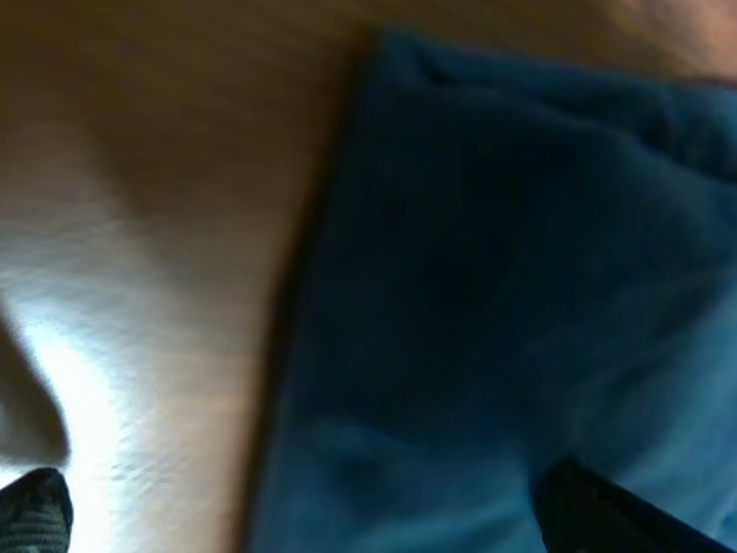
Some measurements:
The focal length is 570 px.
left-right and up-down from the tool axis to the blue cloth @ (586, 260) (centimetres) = right by 6.4 / up by 2.2
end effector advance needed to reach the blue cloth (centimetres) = 4.9
